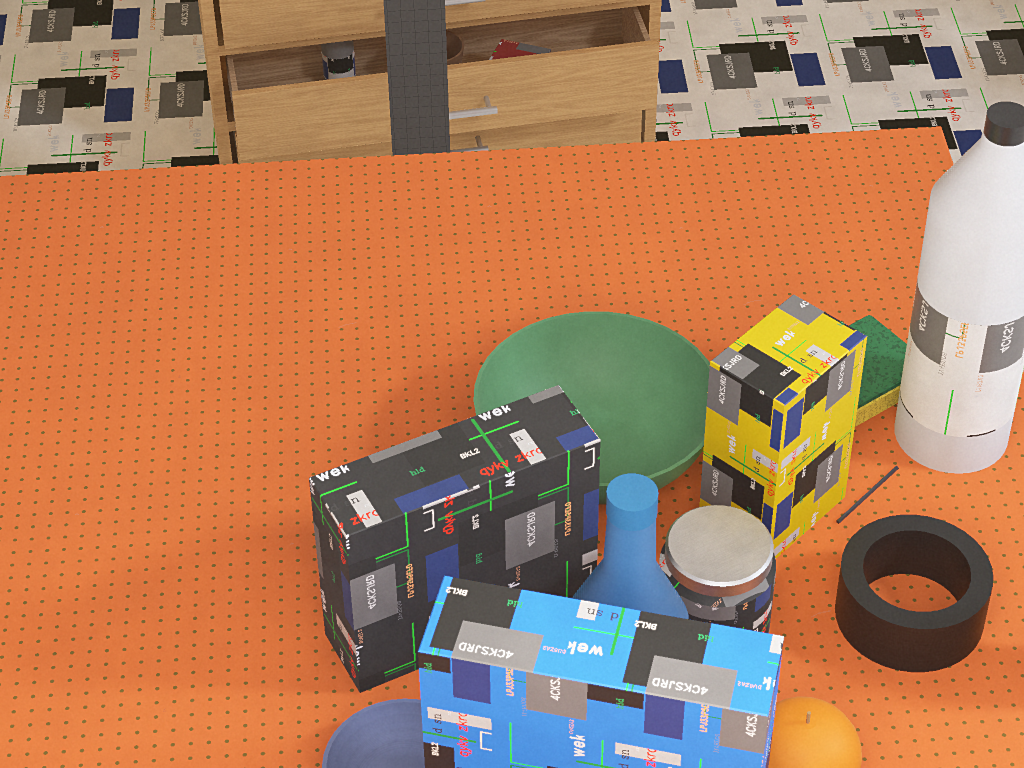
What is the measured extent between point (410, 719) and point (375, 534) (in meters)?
0.149

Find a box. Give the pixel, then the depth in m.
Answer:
(783, 419), 1.562 m

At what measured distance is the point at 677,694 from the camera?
1.230m

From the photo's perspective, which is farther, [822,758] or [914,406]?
[914,406]

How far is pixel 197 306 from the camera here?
187.9 cm

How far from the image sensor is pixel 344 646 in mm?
1584

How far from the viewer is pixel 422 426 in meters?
1.777

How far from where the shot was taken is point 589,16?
3.383 meters

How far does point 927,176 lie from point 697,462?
41.0 cm

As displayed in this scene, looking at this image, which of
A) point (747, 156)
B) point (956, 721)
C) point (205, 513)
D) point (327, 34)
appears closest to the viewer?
point (956, 721)

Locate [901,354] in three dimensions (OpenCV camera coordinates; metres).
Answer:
(0.308, -0.023, 1.792)

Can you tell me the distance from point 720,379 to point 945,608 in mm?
223

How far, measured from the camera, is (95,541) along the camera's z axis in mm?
1694

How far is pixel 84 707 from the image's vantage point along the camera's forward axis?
1.583m

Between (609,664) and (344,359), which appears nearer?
(609,664)

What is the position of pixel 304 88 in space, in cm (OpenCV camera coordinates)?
(-28.8, -41.1, 314.9)

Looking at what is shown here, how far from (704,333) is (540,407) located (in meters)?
0.329

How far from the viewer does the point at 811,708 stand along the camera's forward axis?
1491mm

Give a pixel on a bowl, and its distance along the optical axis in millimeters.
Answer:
[611,387], 1785 millimeters
